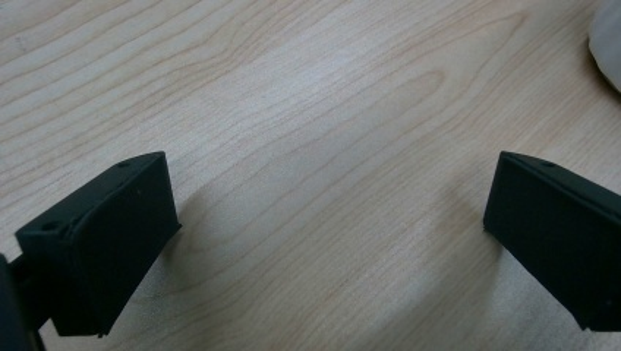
Can you measure the point at (248, 37) to the point at (21, 47) (cm)? Answer in JSON.
Answer: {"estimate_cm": 8.4}
For the point at (21, 47) and the point at (176, 259), whose distance to the camera is larger? Answer in JSON.
Answer: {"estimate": "point at (21, 47)"}
From where this photo was taken, how far away is the point at (580, 101) (cm)? Answer in JSON.
Answer: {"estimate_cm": 11.2}
